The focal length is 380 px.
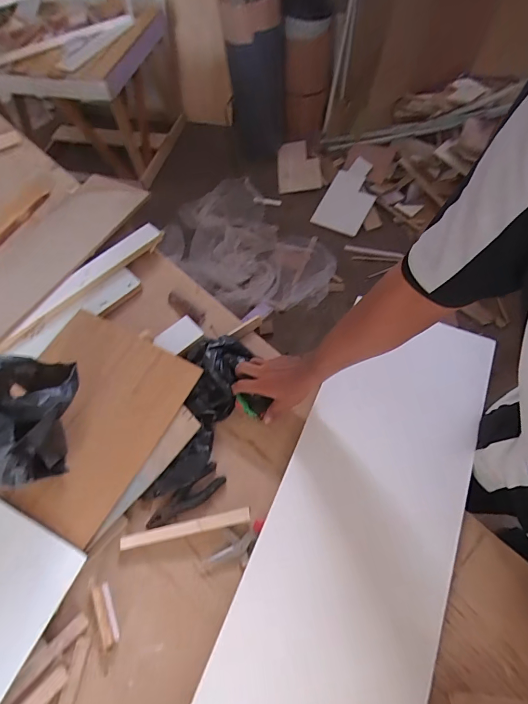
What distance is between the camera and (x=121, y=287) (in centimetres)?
86.6

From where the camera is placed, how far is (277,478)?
67.5 centimetres

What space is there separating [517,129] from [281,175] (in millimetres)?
1938

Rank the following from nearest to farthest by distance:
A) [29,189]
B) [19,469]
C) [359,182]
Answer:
1. [19,469]
2. [29,189]
3. [359,182]

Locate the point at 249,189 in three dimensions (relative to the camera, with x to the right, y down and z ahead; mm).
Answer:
(-76, -841, 1978)

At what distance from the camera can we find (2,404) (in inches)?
20.85

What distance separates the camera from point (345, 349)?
56.5cm

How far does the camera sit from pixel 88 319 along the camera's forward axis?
0.780 meters

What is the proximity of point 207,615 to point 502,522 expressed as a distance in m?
0.479

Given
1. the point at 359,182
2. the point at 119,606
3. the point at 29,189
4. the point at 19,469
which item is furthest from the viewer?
the point at 359,182

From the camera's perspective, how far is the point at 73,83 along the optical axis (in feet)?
5.084

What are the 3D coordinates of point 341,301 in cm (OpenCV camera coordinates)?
(35.8, -23.3, 177.1)

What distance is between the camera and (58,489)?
641 millimetres

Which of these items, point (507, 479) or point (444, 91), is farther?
point (444, 91)

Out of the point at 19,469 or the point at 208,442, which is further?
the point at 208,442

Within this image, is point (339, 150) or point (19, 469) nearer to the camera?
point (19, 469)

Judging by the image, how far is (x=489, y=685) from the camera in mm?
518

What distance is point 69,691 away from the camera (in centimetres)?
53.8

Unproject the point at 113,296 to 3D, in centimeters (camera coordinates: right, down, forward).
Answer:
(-33.7, -12.5, 85.8)

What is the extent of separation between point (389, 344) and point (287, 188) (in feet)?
5.632

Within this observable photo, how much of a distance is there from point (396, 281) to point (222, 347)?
366mm

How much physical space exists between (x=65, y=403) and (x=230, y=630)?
0.394 metres

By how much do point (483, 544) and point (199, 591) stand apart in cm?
44.9
